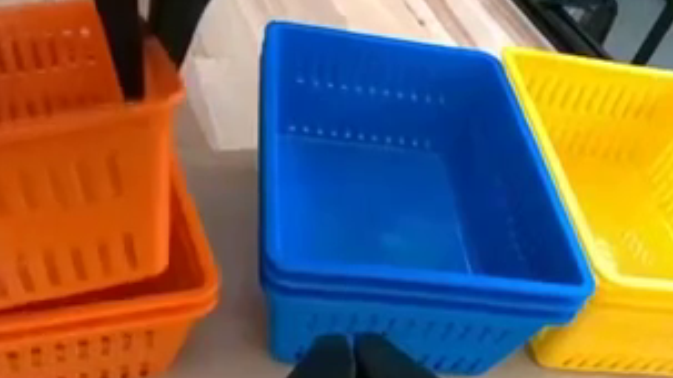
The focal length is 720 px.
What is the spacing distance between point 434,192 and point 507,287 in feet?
0.415

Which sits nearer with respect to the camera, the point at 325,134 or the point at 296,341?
the point at 296,341

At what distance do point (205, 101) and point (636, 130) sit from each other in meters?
0.260

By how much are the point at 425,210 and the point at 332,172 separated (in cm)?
4.9

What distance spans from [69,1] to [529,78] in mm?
222

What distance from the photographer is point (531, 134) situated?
1.017ft

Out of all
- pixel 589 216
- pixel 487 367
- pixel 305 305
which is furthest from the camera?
pixel 589 216

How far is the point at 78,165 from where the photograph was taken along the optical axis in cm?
18.3

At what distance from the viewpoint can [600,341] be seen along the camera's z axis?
0.944 ft

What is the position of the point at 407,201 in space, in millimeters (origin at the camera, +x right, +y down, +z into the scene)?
(34, 6, 353)

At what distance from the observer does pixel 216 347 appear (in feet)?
0.923

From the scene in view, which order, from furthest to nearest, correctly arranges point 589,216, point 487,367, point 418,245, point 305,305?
point 589,216 → point 418,245 → point 487,367 → point 305,305

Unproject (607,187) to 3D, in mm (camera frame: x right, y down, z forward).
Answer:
(146, 0, 402)

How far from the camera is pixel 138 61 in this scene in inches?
7.73

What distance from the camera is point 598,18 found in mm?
682

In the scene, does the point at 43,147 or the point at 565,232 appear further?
the point at 565,232

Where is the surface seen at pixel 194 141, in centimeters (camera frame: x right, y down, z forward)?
(-8.8, -2.9, 44.3)

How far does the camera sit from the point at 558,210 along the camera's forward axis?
274mm

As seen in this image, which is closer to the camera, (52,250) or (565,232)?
(52,250)

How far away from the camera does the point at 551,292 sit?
0.795 ft

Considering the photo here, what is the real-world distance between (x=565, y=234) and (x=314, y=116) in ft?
0.487

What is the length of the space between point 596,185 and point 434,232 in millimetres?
117

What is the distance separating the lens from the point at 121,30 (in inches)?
7.56
